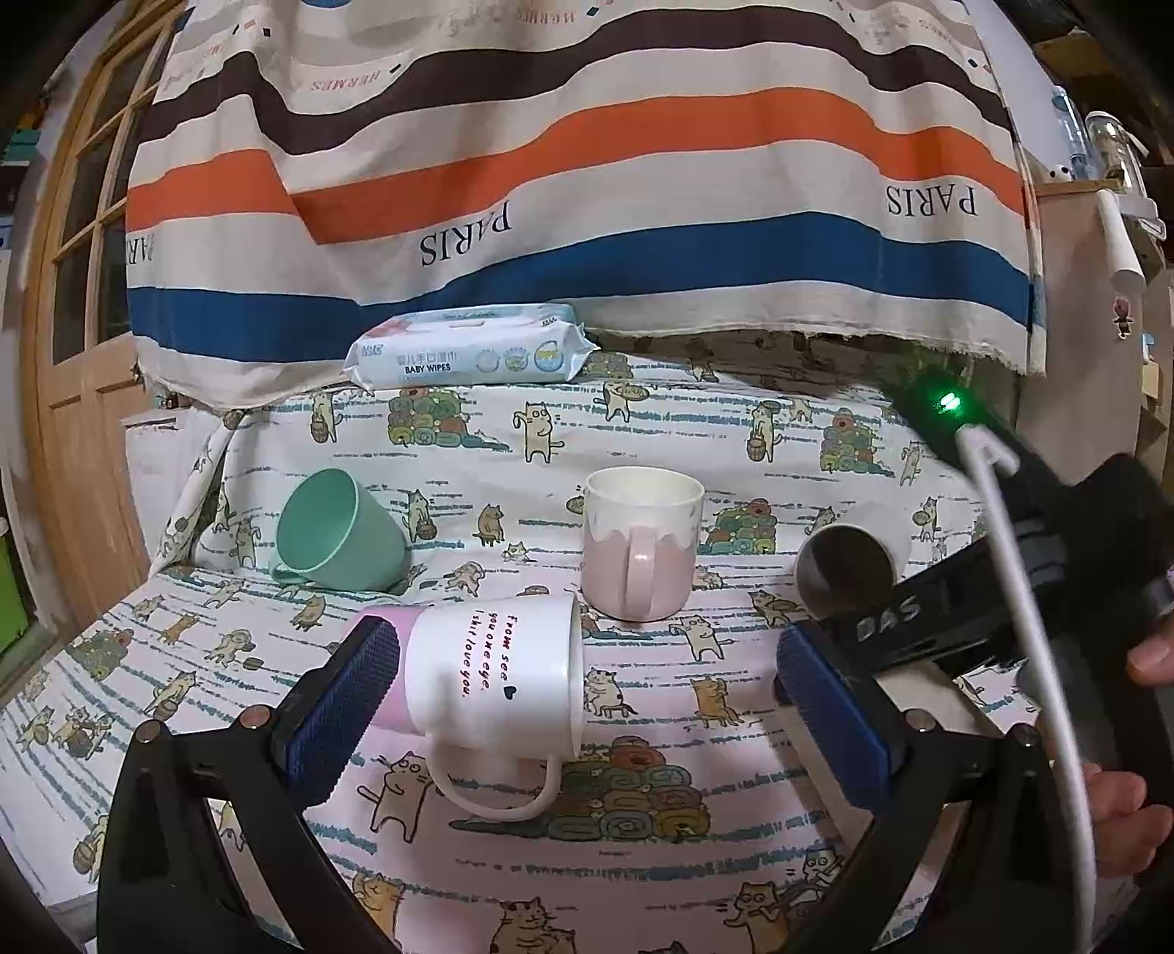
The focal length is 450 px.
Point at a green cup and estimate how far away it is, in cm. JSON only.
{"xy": [352, 555], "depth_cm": 29.9}
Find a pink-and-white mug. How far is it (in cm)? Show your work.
Position in the image: (642, 514)
Endpoints: (583, 538), (696, 550)
Span in the image = √((696 − 583)² + (550 − 538)²) = 114 px
Actual span ≈ 7.6 cm
Distance = focal length × actual span / span in the image = 450 × 7.6 / 114 = 30.0 cm
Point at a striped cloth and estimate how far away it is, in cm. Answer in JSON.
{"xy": [666, 166], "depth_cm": 33.3}
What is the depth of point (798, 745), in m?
0.188
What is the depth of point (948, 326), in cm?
32.5
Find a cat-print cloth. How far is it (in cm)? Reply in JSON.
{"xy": [687, 829], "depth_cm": 14.9}
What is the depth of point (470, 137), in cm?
33.6
